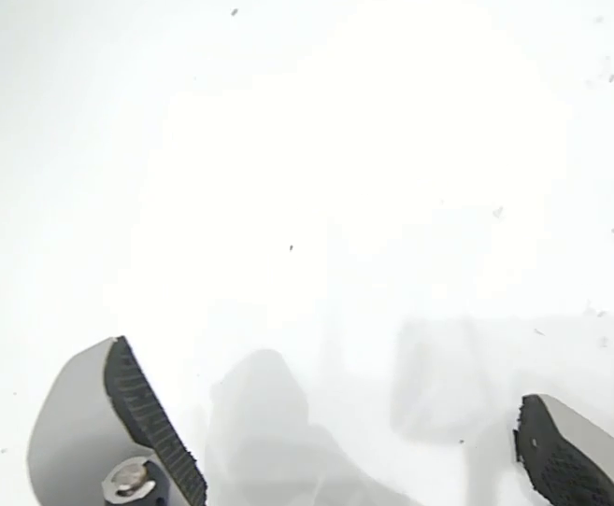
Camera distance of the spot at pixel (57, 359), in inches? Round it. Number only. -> 7
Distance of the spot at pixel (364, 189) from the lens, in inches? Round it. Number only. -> 6
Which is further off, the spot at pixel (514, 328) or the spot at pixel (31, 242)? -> spot at pixel (31, 242)
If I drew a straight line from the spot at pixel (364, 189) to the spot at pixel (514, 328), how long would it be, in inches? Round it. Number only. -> 3
